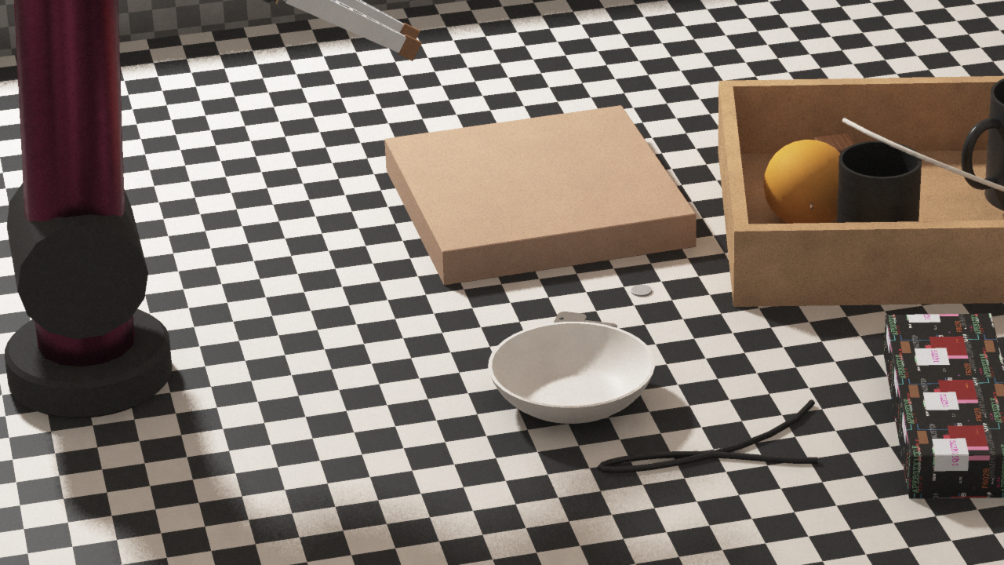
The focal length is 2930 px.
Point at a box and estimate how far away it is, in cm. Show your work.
Location: (537, 195)
Endpoints: (407, 213), (667, 173)
Apparent size = √((667 - 407)² + (213 - 173)²) = 263 px
Physical size ≈ 24.3 cm
Depth = focal length × physical size / apparent size = 2930 × 24.3 / 263 = 270.7 cm
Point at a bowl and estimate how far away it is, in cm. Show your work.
Location: (571, 370)
Endpoints: (489, 372), (652, 372)
Apparent size = 652 - 489 = 163 px
Physical size ≈ 13.5 cm
Depth = focal length × physical size / apparent size = 2930 × 13.5 / 163 = 242.7 cm
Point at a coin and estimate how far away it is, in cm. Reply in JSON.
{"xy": [641, 290], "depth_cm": 258.9}
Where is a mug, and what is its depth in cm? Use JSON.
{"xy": [992, 149], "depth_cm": 268.5}
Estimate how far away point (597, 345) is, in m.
2.470
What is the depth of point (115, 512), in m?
2.309
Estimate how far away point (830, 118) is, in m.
2.790
